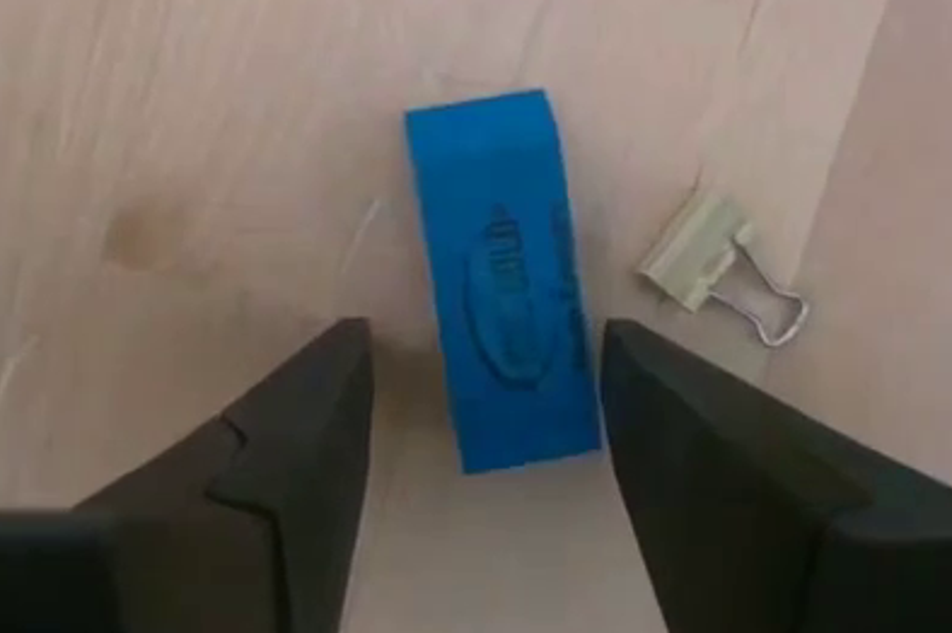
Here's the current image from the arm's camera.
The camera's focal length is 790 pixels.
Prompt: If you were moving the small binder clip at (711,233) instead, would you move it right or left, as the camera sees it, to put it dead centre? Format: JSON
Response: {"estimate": "left"}

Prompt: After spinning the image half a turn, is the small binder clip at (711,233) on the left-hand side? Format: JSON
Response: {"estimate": "yes"}

